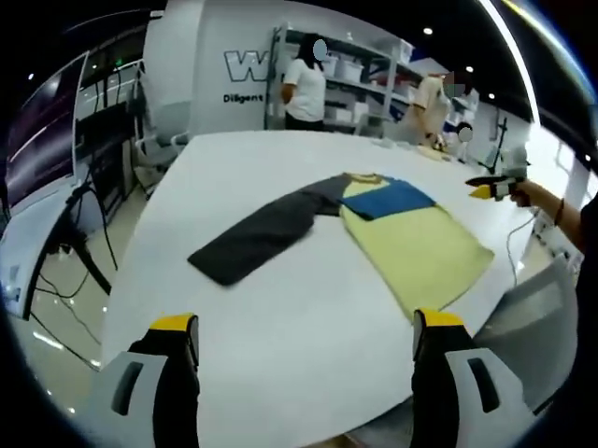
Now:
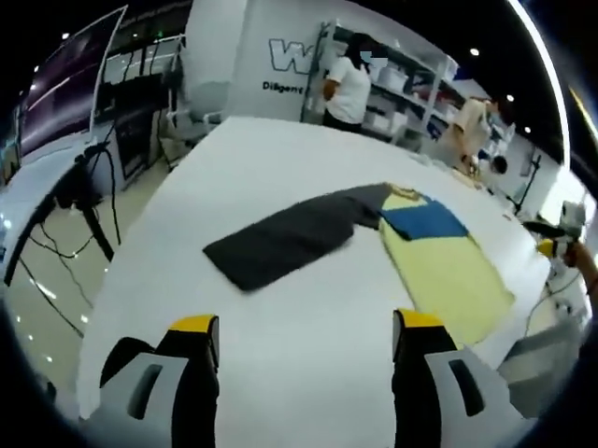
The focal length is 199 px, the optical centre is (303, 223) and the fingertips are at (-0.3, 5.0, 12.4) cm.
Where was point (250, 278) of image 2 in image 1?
[229, 274]
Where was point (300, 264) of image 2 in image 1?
[269, 257]
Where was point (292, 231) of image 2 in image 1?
[260, 229]
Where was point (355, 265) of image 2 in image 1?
[321, 250]
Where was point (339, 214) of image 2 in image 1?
[300, 208]
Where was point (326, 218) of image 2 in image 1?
[289, 214]
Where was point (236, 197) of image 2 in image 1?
[210, 210]
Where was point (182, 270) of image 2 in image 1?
[173, 279]
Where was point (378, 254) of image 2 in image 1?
[342, 237]
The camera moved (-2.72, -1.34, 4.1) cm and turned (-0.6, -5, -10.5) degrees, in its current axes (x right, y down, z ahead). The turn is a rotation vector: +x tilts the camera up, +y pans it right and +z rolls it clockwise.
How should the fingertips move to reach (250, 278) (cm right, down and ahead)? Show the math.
In image 1: (229, 274)
Lens distortion: small
Without the rotation = (229, 274) rotated by (0.6, 5, 10.5) degrees = (241, 258)
Disparity in y = 258 - 278 = -20 px
Pixels from centre = 258 - 223 = 35 px
Depth = (focal length * move down - pixels from centre * move ahead) / disparity = (199 * (-1.34) - 35 * 4.1) / (-20) = (-266.66 - 143.5) / (-20) = -410.16 / (-20) = 20.5 cm
Right of the camera: about -5.8 cm
Down from the camera: about 5.9 cm
Offset = (right, down, depth) - fingertips = (-5.8, 5.9, 20.5) - (-0.3, 5.0, 12.4) = (-5.5, 0.9, 8.1) cm
Between the fingers? no
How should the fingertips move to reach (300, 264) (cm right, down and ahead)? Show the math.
In image 1: (269, 257)
Lens distortion: small
Without the rotation = (269, 257) rotated by (0.6, 5, 10.5) degrees = (281, 249)
Disparity in x = 281 - 300 = -19 px
Pixels from centre = 281 - 303 = -22 px
Depth = (focal length * move right - pixels from centre * move ahead) / disparity = (199 * (-2.72) - (-22) * 4.1) / (-19) = (-541.28 - (-90.2)) / (-19) = -451.08 / (-19) = 23.7 cm
Right of the camera = (x - centre x) * depth / focal length = (300 - 303) * 23.7 / 199 = -0.4 cm
Down from the camera = (y - centre y) * depth / focal length = (264 - 223) * 23.7 / 199 = 4.9 cm
Offset = (right, down, depth) - fingertips = (-0.4, 4.9, 23.7) - (-0.3, 5.0, 12.4) = (-0.1, -0.1, 11.3) cm
Between the fingers? no
